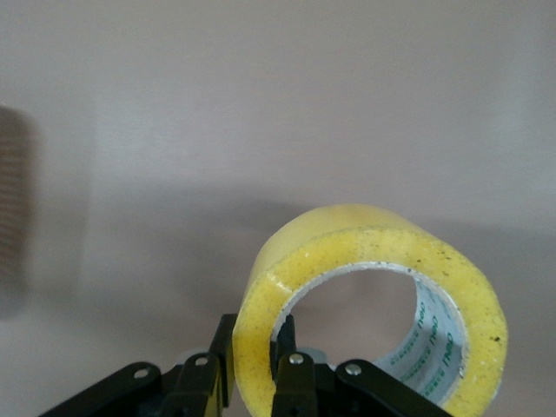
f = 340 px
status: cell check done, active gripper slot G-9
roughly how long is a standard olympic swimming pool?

50 metres

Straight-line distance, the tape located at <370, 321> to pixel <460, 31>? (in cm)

25.3 cm

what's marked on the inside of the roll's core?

Green printed lettering on white

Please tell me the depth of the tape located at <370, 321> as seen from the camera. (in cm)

29.6 cm

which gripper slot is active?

G-9

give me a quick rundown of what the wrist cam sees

A black gripper at the bottom of the frame is on a roll of yellow tape, with one finger through the middle of the ring. Behind it is a plain grey surface with soft shadows. A blurry brown ridged object is partly visible at the left edge.

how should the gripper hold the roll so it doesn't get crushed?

Pinch the ring wall with light force

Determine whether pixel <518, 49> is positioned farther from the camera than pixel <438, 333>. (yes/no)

yes

